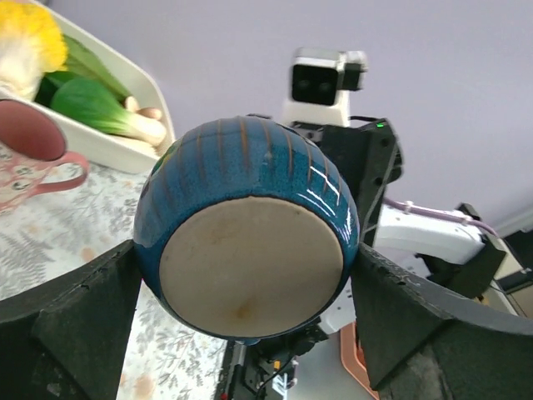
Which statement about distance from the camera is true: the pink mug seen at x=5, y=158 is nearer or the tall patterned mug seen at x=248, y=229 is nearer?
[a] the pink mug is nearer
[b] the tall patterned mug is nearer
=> [b]
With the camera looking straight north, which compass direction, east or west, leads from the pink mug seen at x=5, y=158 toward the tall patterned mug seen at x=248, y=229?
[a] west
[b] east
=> [b]
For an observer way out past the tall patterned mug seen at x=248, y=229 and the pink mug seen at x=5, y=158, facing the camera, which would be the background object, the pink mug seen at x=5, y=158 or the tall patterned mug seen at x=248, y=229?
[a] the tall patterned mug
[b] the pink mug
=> [a]
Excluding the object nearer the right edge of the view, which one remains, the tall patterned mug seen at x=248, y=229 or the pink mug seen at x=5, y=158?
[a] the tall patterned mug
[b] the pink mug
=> [b]
